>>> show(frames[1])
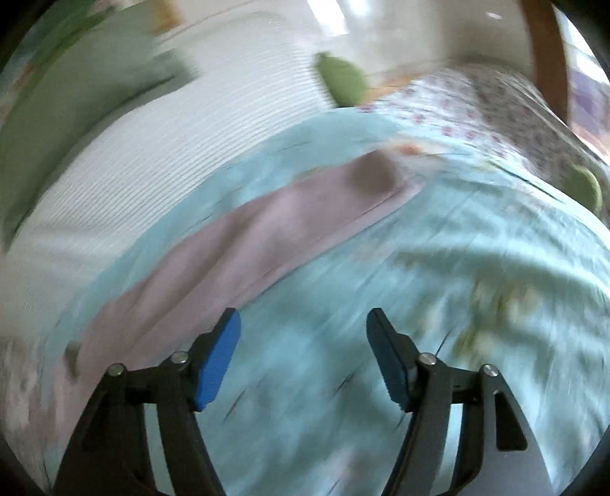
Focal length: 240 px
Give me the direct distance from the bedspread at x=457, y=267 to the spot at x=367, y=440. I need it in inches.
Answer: The distance separating the bedspread at x=457, y=267 and the spot at x=367, y=440 is roughly 6.1 inches.
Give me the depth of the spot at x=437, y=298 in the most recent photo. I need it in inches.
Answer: The range from the camera to the spot at x=437, y=298 in the most recent photo is 6.5 inches.
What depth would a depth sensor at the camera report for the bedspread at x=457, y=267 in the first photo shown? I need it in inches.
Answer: The depth of the bedspread at x=457, y=267 in the first photo shown is 6.7 inches.
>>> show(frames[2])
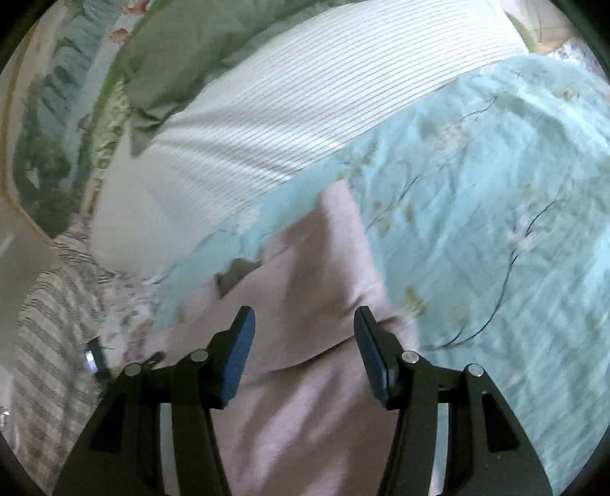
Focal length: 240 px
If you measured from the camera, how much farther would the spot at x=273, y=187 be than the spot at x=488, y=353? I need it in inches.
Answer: Along the optical axis, the spot at x=273, y=187 is offset behind the spot at x=488, y=353 by 14.4 inches.
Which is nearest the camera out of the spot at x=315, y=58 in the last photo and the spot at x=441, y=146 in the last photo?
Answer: For the spot at x=315, y=58 in the last photo versus the spot at x=441, y=146 in the last photo, closer to the camera is the spot at x=441, y=146 in the last photo.
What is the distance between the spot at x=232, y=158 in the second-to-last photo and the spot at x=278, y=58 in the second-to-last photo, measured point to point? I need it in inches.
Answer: The spot at x=232, y=158 in the second-to-last photo and the spot at x=278, y=58 in the second-to-last photo sit about 11.2 inches from each other.
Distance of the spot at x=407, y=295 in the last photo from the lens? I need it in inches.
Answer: The estimated depth of the spot at x=407, y=295 in the last photo from the camera is 8.0 inches.
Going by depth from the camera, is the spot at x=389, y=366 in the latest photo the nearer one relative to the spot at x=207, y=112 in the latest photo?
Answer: Yes
